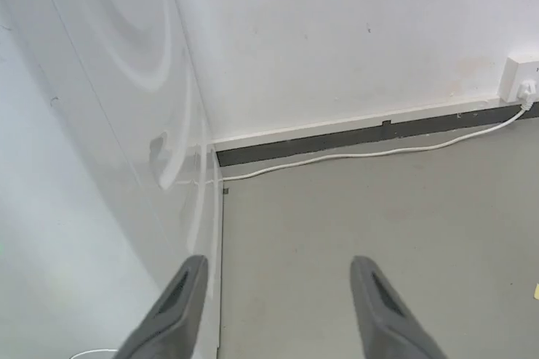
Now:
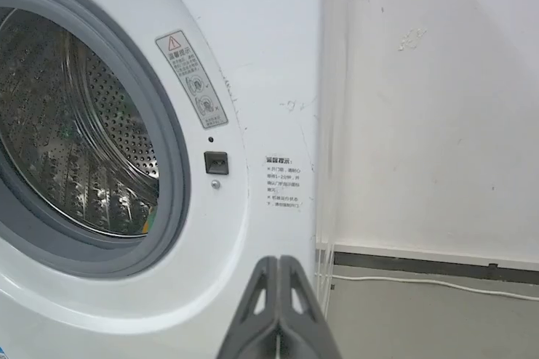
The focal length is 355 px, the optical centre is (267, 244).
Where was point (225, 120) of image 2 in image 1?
out of view
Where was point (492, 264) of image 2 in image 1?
[385, 121]
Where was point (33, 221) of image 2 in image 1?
out of view
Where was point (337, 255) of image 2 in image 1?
[221, 155]
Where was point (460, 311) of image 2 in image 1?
[361, 180]
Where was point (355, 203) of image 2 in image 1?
[221, 84]
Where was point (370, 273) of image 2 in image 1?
[263, 165]
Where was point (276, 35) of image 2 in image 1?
out of view
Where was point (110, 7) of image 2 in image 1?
out of view
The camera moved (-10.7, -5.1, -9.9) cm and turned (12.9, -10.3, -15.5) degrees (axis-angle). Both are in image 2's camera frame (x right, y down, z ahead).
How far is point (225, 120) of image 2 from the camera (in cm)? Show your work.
Same point in image 1: out of view, so can't triangulate
Estimated depth ≈ 31.4 cm
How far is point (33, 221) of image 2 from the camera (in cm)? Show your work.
Same point in image 1: out of view, so can't triangulate
Estimated depth ≈ 50.5 cm
